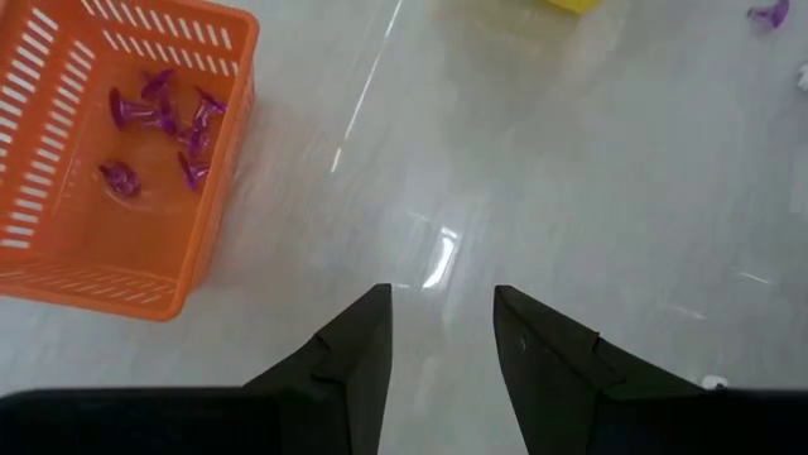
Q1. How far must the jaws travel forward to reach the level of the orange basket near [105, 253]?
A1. In the gripper's forward direction, the gap from the tips to the orange basket near [105, 253] measures 4.4 inches.

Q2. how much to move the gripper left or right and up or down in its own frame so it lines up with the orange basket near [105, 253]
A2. The sideways and vertical offset from the gripper's axis to the orange basket near [105, 253] is 7.1 inches left and 1.3 inches down.

